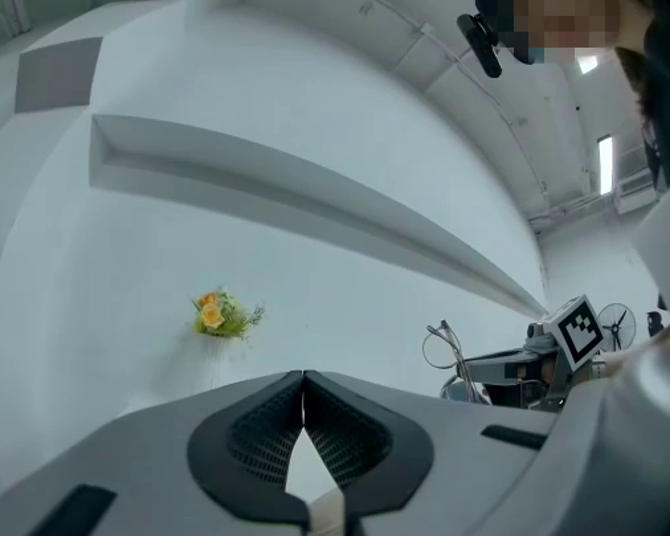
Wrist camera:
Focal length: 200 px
From the viewpoint of this photo, point column 366, row 365 is sixty-seven centimetres away.
Of point column 340, row 170 and point column 122, row 334, the one sitting further away is point column 340, row 170.
The camera is separated from point column 201, row 195 by fifty centimetres.
The distance from the camera to point column 260, row 369 is forty-nine centimetres.
From the viewpoint of this photo, point column 326, row 184 is sixty-three centimetres away.
Seen from the camera, point column 313, row 170 lies at a depth of fifty-seven centimetres.
